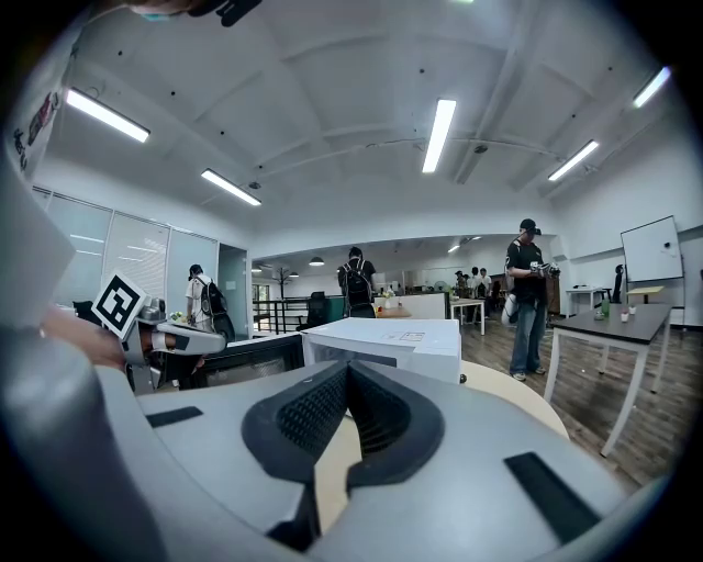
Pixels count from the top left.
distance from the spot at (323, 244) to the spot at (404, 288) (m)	2.84
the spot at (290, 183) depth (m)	3.45
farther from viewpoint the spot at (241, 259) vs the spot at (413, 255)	spot at (413, 255)
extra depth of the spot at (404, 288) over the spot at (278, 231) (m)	1.03
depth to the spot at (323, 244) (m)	3.63
